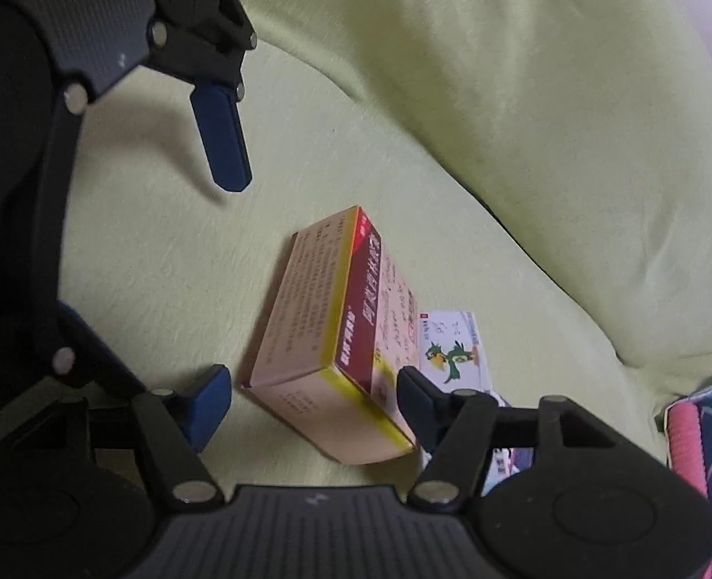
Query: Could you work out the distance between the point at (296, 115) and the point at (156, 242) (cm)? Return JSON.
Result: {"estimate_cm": 21.0}
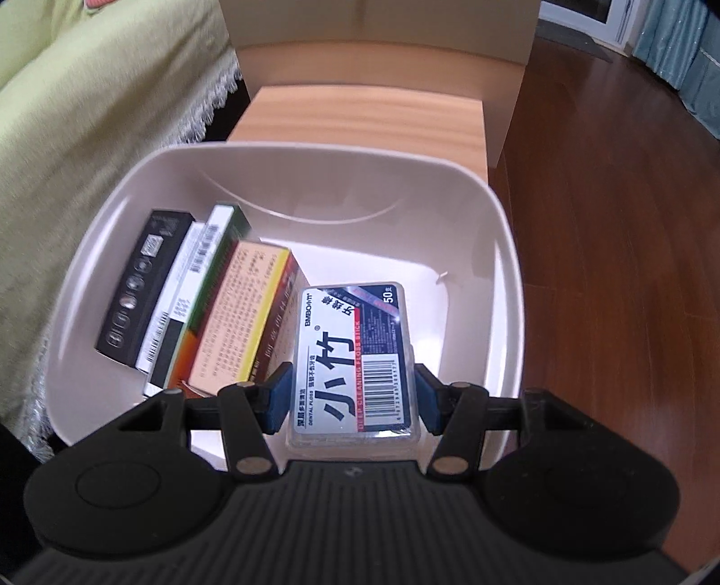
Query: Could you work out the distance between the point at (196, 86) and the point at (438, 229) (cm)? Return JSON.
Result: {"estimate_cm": 52.6}
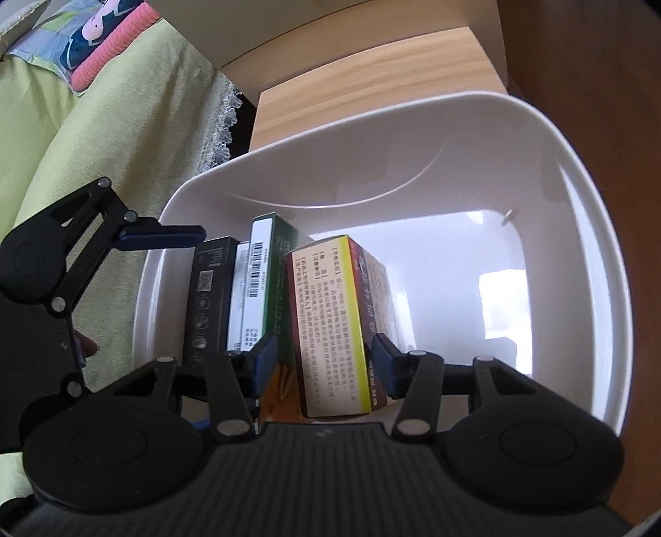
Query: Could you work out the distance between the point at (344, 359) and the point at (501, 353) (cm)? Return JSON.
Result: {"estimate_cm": 12.2}
